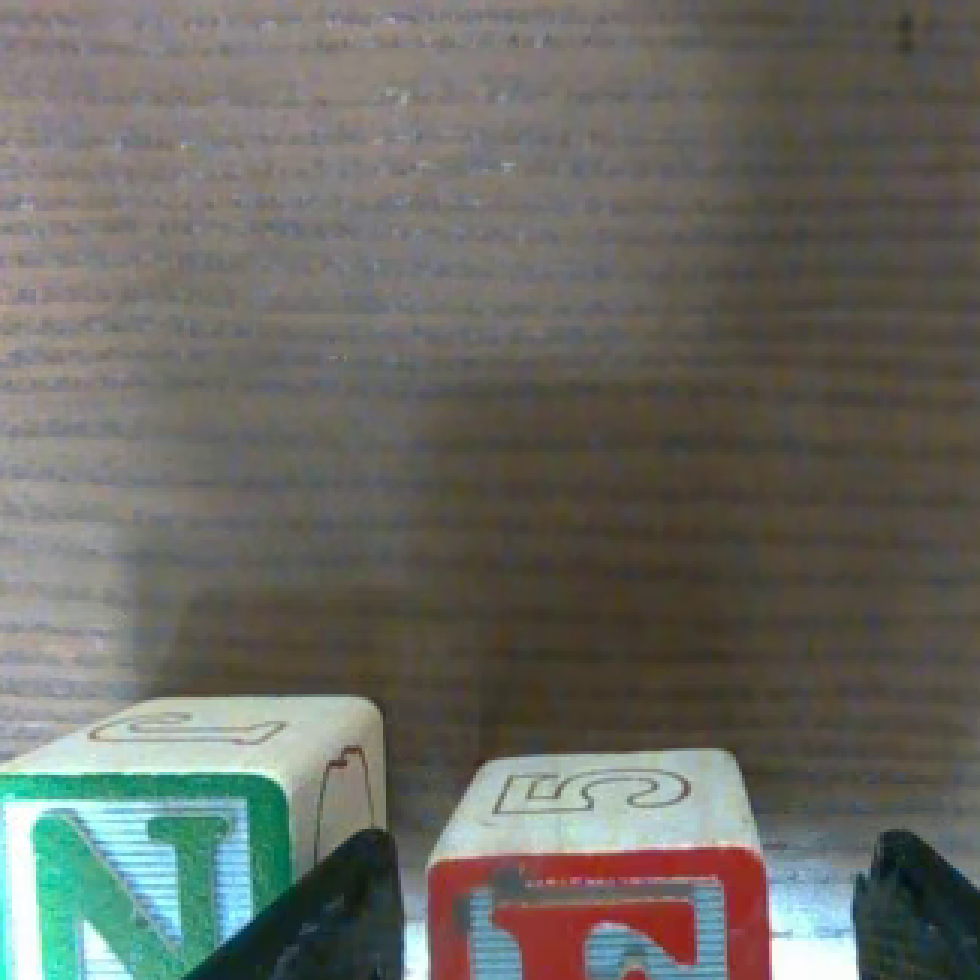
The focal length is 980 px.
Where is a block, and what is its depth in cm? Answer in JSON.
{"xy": [598, 878], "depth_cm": 8.5}
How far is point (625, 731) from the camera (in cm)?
11.4
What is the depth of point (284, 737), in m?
0.10
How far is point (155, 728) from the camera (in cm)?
10.1
